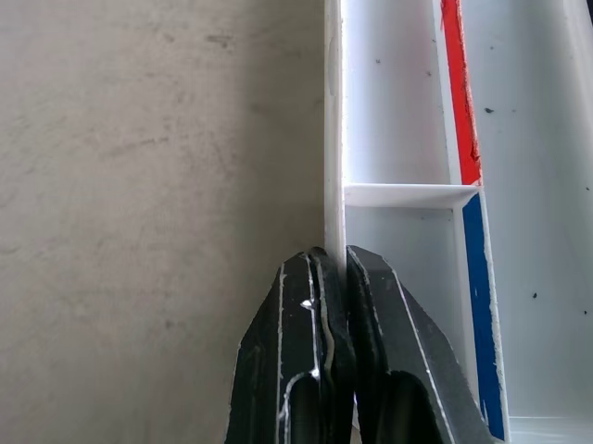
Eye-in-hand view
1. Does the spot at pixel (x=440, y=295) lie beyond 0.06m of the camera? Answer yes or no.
yes
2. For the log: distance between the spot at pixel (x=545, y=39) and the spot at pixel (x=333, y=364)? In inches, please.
5.3
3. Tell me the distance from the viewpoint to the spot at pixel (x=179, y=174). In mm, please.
110
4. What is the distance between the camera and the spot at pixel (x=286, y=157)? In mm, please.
112
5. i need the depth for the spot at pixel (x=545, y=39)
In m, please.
0.126
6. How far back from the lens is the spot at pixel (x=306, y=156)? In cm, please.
11.3
